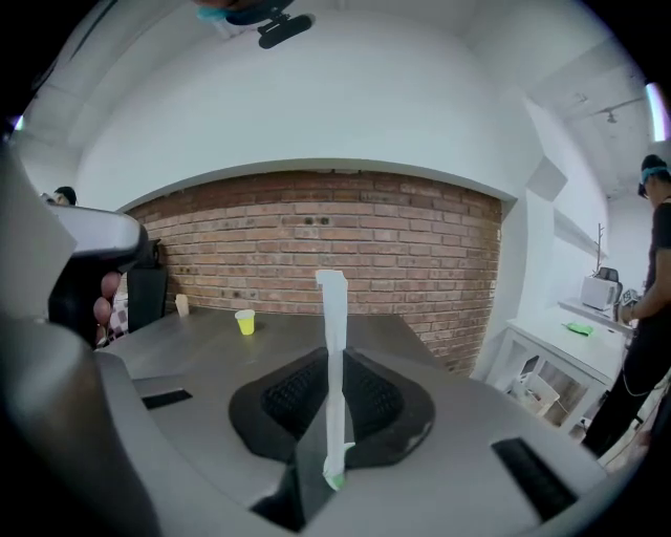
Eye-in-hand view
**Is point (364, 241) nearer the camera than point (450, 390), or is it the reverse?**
point (450, 390)

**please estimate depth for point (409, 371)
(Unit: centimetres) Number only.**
36.9

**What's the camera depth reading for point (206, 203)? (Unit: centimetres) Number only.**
66.9

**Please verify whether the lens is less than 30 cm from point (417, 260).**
nope

